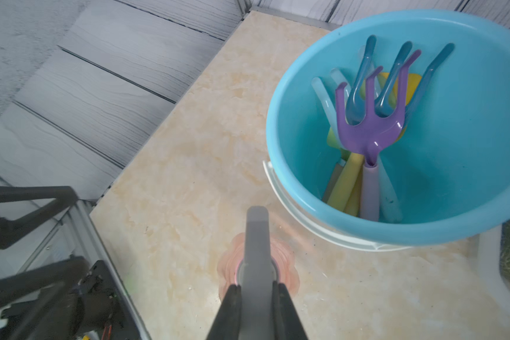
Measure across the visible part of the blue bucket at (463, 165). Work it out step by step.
True size ≈ 20.7 cm
Opposite edges: (404, 11), (404, 245)
Size in the image = 245 - 11 = 234 px
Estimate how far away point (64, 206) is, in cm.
19.3
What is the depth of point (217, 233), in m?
0.389
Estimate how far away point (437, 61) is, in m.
0.199
